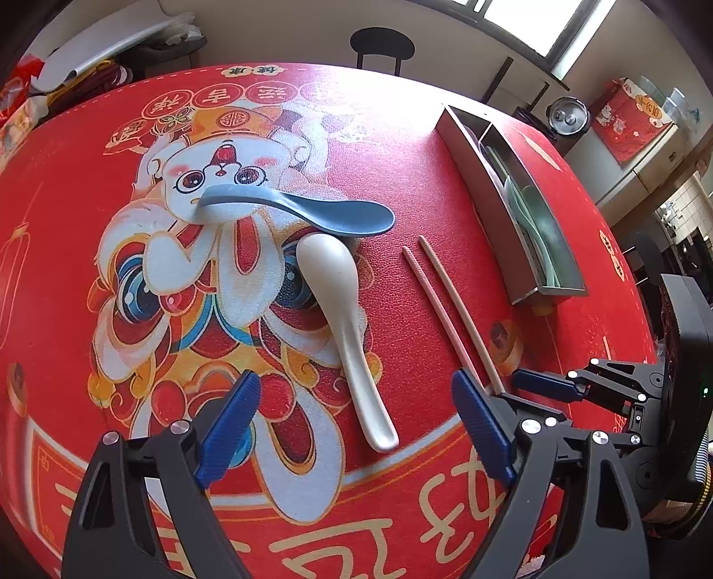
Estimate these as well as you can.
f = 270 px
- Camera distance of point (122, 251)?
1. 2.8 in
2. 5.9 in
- 2
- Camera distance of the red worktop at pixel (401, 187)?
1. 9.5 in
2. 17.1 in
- 1
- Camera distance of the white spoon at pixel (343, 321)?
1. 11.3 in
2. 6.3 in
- 2
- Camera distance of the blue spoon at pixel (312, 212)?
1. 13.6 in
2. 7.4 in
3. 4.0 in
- 2
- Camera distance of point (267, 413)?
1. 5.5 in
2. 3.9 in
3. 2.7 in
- 1
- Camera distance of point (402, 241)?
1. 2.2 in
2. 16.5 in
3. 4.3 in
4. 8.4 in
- 4
